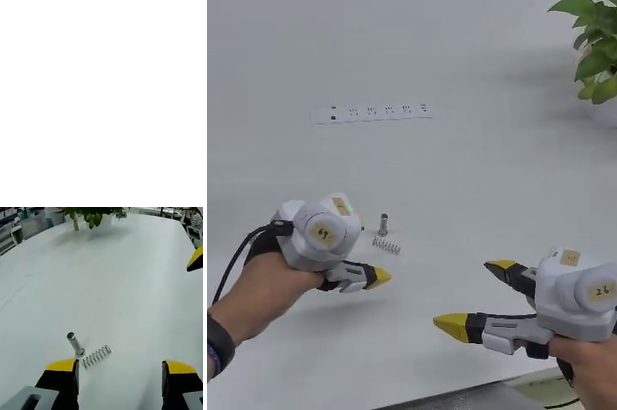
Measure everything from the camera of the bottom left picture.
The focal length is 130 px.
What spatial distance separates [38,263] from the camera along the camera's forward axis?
1.542 feet

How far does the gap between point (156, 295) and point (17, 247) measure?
37.81 inches

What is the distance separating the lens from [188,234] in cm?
191.2

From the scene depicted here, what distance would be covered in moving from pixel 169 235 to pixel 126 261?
486 millimetres

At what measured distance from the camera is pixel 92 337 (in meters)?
0.233

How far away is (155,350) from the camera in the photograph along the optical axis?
20.2cm

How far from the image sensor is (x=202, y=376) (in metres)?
0.151

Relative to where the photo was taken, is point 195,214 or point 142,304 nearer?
point 142,304

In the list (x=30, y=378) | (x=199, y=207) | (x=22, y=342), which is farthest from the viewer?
(x=199, y=207)

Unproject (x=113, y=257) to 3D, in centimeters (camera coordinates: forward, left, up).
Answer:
(43.7, -3.9, 17.7)

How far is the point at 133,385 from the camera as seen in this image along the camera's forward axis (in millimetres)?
168

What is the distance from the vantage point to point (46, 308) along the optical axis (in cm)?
29.4

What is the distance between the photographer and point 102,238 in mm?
601

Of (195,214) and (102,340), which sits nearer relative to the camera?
(102,340)

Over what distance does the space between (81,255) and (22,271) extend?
250 millimetres

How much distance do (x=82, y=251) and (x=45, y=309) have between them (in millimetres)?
315

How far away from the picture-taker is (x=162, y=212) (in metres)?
2.038

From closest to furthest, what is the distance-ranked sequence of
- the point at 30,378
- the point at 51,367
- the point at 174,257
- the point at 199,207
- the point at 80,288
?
the point at 51,367 → the point at 30,378 → the point at 80,288 → the point at 174,257 → the point at 199,207

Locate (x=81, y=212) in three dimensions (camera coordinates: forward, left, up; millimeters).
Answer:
(495, 115, 444)

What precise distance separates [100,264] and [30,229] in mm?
2810

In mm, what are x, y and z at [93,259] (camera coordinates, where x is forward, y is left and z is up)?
(436, 31, 168)

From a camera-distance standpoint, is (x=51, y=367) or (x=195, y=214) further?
(x=195, y=214)

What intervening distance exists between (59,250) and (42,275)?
203 mm
